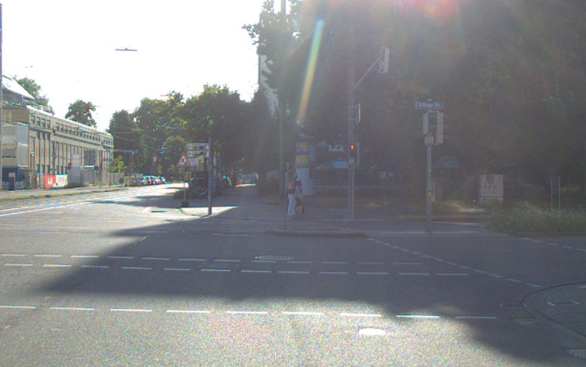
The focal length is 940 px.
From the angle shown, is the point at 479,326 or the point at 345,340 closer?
the point at 345,340

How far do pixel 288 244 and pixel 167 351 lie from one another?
13350 mm

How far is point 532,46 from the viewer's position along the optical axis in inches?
1632

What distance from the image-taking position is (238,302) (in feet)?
39.8

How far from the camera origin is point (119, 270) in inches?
626

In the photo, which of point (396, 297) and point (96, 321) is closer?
point (96, 321)

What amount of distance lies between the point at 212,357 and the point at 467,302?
5.31 m

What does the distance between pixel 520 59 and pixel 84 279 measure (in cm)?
3174

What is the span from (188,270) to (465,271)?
194 inches

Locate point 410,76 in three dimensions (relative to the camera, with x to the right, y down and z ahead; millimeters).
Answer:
(6014, -5163, 47838)

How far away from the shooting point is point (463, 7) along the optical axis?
43.2 m

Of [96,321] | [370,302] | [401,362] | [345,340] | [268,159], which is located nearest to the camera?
[401,362]

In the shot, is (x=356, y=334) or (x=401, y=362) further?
(x=356, y=334)

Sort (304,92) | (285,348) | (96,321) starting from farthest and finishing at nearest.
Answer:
(304,92) → (96,321) → (285,348)

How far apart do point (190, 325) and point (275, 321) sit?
999 mm

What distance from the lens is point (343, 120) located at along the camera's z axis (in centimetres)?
4524

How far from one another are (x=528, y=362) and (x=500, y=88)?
3594 centimetres

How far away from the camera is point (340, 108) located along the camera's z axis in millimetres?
47230

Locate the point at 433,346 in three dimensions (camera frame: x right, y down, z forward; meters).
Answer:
(1.41, 1.55, 9.37)

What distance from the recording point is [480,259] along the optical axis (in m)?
18.8

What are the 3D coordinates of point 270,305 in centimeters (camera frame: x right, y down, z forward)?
(-28, 147, 1187)

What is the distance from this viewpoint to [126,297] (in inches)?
490

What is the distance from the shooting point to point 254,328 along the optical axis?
10127 mm
